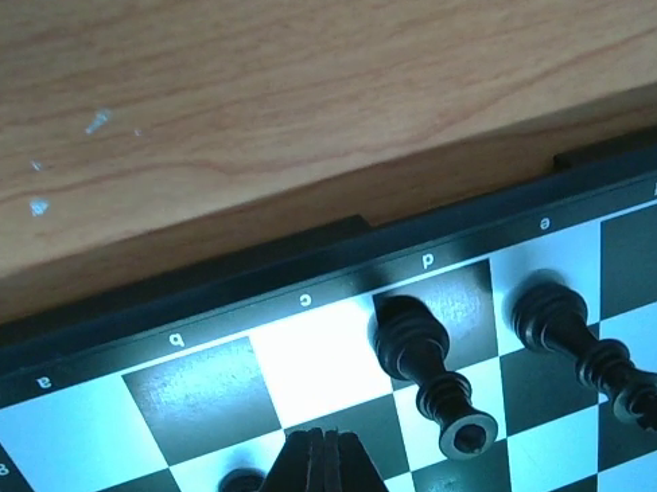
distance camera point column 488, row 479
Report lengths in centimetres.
It's about 16.4 centimetres away.

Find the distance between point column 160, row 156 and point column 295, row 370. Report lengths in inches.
Close to 2.4 inches.

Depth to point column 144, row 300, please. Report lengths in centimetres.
Point column 144, row 300 sits about 12.1 centimetres away.

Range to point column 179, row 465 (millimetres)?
Approximately 135 millimetres.

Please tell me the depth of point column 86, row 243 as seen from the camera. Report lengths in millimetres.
About 126 millimetres.

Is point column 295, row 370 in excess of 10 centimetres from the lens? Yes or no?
yes

